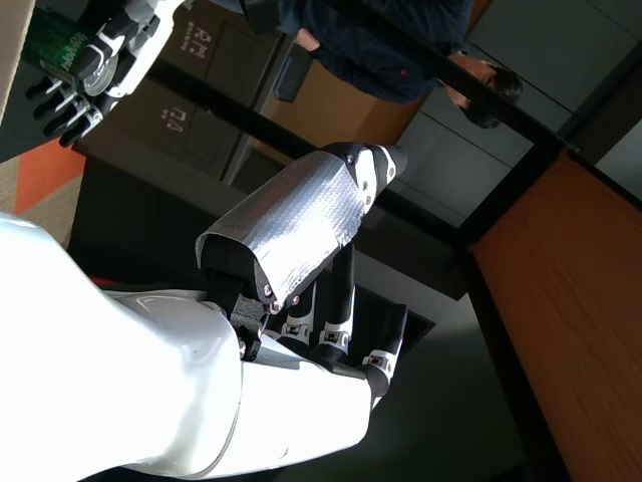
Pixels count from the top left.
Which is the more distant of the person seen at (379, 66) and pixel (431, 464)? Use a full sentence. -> Checking the person seen at (379, 66) against pixel (431, 464), the farther from the camera turns out to be pixel (431, 464).
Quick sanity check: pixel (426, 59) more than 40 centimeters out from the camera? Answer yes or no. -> Yes.
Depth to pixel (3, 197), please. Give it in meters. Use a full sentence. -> Pixel (3, 197) appears at a camera distance of 1.904 meters.
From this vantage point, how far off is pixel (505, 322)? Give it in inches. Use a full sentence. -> Pixel (505, 322) lies at roughly 27.1 inches from the camera.
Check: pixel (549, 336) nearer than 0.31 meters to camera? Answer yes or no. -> No.
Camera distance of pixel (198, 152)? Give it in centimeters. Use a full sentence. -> In camera coordinates, pixel (198, 152) has a depth of 209.4 centimeters.
